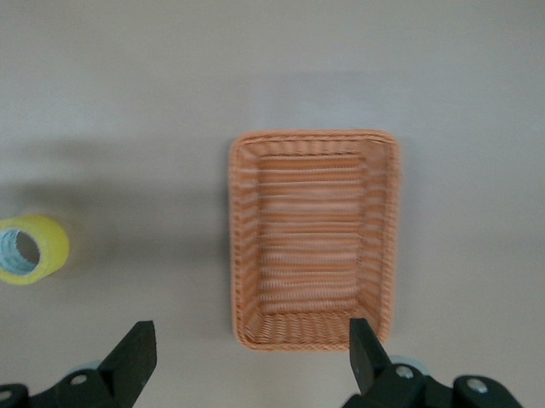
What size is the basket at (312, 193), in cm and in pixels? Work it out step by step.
Physical size ≈ 34.1 cm
Edge pixels: (314, 131), (314, 349)
Size in the image = 349 − 131 = 218 px
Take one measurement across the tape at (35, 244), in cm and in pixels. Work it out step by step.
Physical size ≈ 10.9 cm
Edge pixels: (34, 214), (34, 281)
Size in the image = 281 − 214 = 67 px
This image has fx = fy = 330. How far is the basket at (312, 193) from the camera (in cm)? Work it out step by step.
Distance from the camera = focal length × physical size / size in the image = 330 × 34.1 / 218 = 51.6 cm
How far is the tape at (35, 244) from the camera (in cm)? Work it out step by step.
Distance from the camera = focal length × physical size / size in the image = 330 × 10.9 / 67 = 53.7 cm
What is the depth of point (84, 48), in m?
0.509
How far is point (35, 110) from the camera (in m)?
0.526
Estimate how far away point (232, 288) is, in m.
0.565
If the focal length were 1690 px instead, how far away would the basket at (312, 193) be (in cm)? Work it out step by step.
Distance from the camera = focal length × physical size / size in the image = 1690 × 34.1 / 218 = 264.4 cm
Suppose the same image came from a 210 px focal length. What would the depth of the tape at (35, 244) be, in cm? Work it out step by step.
Distance from the camera = focal length × physical size / size in the image = 210 × 10.9 / 67 = 34.2 cm
